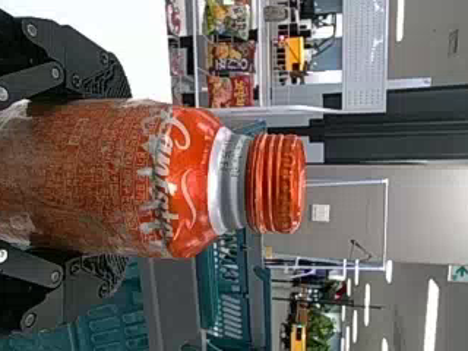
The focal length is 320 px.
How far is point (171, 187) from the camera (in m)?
0.114
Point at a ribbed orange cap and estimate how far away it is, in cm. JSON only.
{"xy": [277, 161], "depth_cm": 12.3}
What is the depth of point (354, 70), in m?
1.431
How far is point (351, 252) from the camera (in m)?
2.299
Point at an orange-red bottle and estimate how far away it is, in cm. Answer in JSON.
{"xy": [122, 177], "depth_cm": 11.5}
